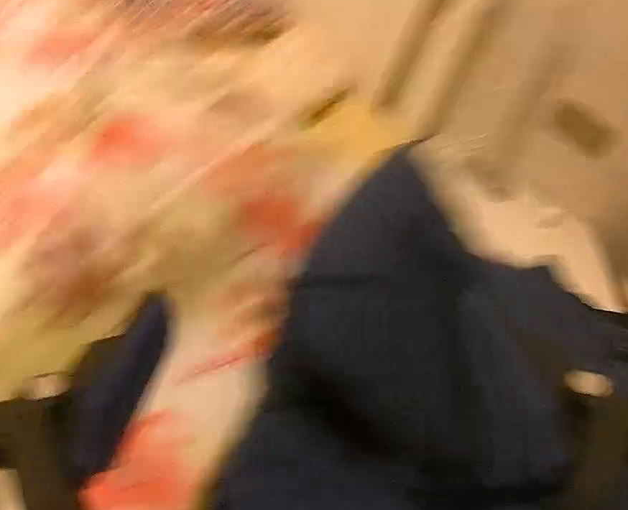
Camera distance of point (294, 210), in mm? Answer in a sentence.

Point (294, 210) lies at roughly 298 millimetres from the camera.

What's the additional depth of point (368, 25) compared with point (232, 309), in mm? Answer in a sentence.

The distance from the camera to point (368, 25) minus the distance to point (232, 309) comes out to 657 millimetres.

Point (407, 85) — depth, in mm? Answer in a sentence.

The scene depth at point (407, 85) is 949 millimetres.

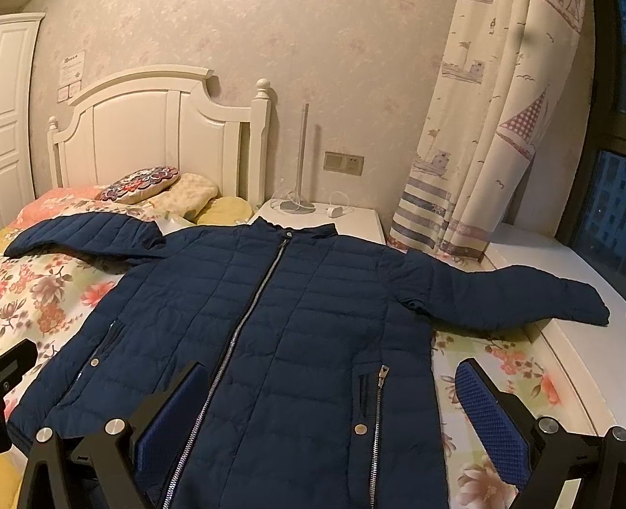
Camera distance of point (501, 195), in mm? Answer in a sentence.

Point (501, 195) lies at roughly 541 millimetres from the camera.

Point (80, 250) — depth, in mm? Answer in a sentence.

The scene depth at point (80, 250) is 447 millimetres.

